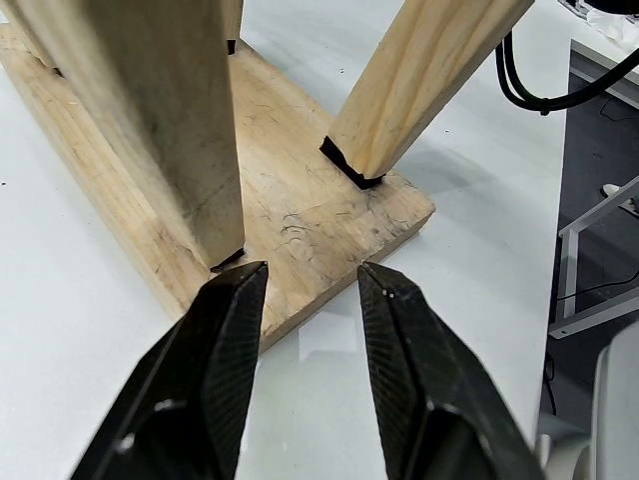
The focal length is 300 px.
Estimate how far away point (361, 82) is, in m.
0.15
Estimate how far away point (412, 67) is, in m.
0.13
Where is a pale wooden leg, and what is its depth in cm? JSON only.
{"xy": [437, 40], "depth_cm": 12.3}
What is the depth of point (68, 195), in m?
0.15
